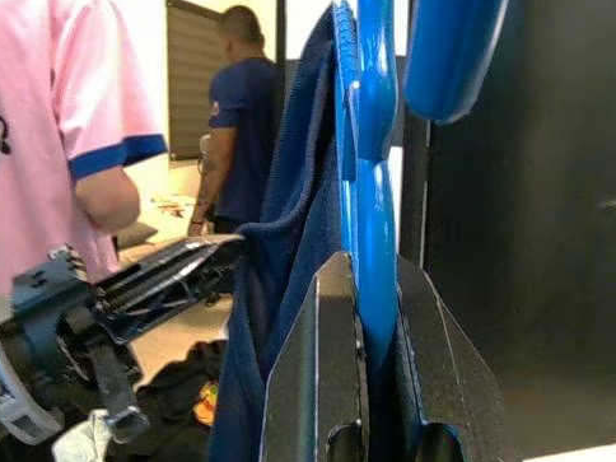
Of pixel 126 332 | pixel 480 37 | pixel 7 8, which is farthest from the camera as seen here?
pixel 7 8

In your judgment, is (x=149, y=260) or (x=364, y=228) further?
(x=149, y=260)

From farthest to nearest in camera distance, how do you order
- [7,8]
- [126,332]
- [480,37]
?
[7,8] > [126,332] > [480,37]

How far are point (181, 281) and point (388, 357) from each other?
0.165 meters

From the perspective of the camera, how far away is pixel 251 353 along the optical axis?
0.180 meters

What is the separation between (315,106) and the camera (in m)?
0.163

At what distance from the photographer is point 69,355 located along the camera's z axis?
0.208m

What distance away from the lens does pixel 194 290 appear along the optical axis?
0.753 ft

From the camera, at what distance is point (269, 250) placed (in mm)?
180

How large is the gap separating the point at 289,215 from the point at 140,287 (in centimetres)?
8.7

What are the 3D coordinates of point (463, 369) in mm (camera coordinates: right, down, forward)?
(21, 19, 71)

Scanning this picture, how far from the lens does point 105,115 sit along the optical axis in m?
0.721

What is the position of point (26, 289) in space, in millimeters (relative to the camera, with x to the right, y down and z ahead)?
(-119, 24, 221)

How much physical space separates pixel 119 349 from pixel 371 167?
0.178 meters

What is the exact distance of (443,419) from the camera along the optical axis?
64mm

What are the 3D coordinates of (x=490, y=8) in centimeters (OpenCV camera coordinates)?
(2.2, -2.7, 5.9)

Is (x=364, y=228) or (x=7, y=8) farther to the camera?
(x=7, y=8)

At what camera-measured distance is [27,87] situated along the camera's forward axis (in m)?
0.681

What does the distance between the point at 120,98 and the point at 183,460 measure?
0.499m

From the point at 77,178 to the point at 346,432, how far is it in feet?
2.436

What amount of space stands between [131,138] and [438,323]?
2.464 ft

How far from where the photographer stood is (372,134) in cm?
7.8
